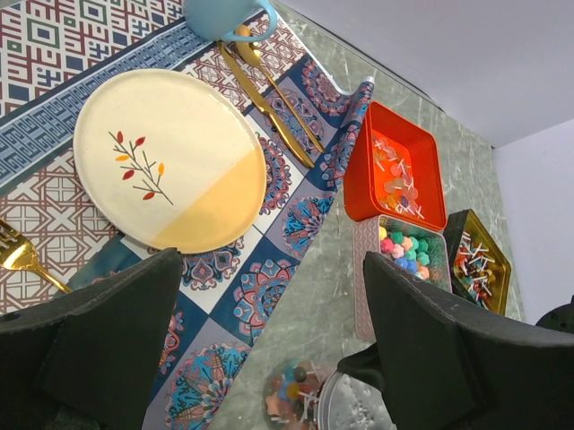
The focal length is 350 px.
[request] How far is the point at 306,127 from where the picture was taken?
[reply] approximately 52.1 cm
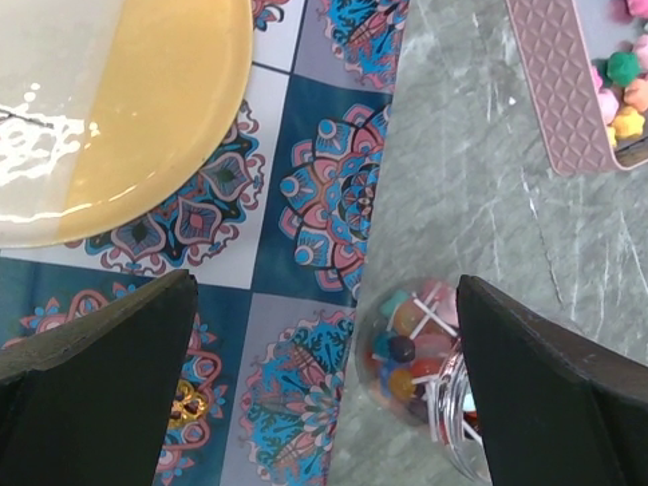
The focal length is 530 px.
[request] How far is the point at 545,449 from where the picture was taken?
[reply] approximately 8.5 cm
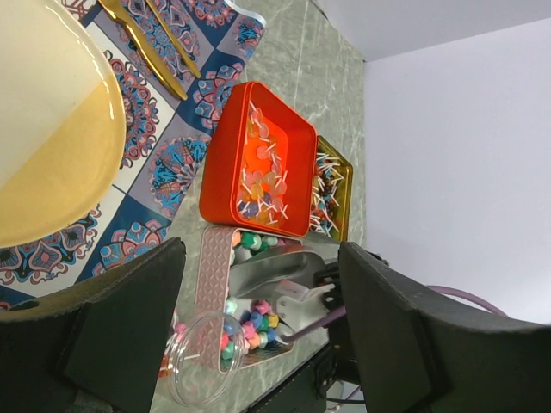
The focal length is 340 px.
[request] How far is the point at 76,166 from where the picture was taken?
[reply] approximately 28.8 cm
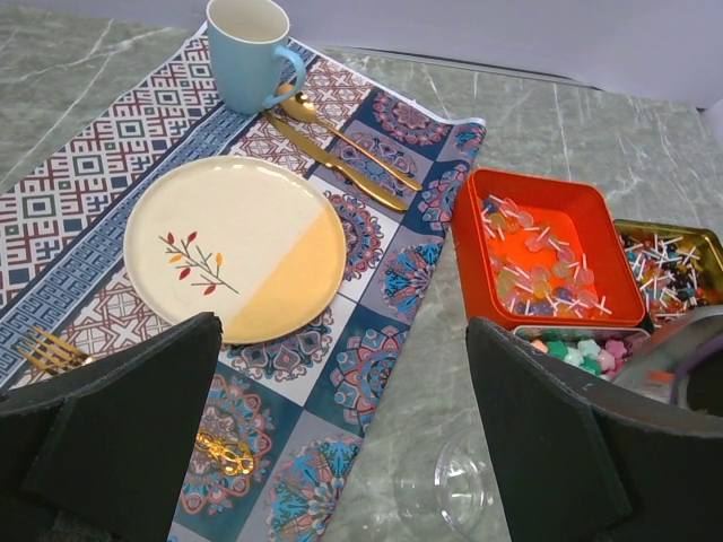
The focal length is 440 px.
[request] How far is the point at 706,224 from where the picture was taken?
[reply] approximately 66.7 cm
